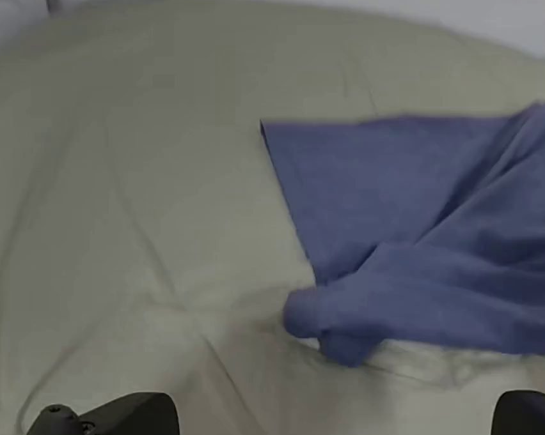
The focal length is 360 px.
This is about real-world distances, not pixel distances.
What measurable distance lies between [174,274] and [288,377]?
0.386 feet

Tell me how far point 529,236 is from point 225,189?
0.303 metres

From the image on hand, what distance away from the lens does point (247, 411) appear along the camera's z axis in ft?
0.676

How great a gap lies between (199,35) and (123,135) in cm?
36.7

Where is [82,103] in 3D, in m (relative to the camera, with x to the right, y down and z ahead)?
(-0.276, -0.160, 0.466)

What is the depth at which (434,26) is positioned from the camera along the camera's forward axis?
903 millimetres

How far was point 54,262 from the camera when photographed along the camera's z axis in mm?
280

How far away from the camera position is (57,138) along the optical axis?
1.342ft

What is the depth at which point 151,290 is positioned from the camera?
0.873 feet

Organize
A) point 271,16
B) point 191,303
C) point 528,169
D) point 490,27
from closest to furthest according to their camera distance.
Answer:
point 191,303
point 528,169
point 271,16
point 490,27

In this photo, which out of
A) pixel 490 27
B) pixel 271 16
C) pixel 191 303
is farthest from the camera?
pixel 490 27

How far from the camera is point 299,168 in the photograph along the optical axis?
37.0 centimetres

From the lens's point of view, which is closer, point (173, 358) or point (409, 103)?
point (173, 358)

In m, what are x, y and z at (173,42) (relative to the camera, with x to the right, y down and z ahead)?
(-0.199, -0.330, 0.634)

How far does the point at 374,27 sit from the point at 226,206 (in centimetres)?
71.3

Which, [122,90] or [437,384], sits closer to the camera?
[437,384]

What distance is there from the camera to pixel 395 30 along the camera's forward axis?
0.797 m

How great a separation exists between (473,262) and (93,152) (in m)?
0.408

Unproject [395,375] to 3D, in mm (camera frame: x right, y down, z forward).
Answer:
(81, 108, 221)

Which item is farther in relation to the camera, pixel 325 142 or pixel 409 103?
pixel 409 103

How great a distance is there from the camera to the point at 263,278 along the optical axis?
0.276 meters

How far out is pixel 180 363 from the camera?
0.227m

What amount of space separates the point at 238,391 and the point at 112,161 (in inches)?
11.00
